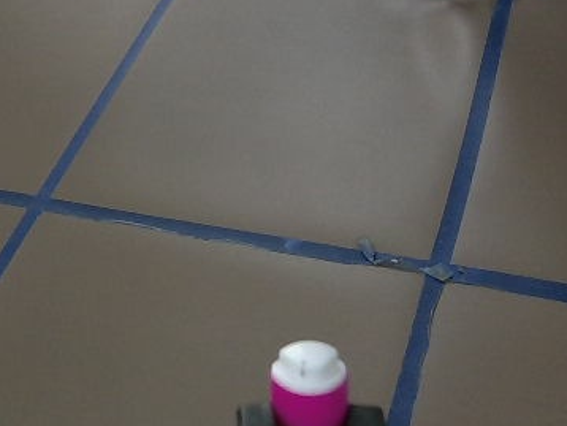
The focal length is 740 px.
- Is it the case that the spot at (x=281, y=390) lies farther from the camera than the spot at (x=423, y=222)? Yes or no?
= No.
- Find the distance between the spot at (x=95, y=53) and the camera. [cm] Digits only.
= 53.5
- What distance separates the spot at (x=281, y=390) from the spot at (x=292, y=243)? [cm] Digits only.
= 25.3
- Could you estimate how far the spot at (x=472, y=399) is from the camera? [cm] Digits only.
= 32.8
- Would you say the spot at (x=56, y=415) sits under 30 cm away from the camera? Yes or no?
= No.
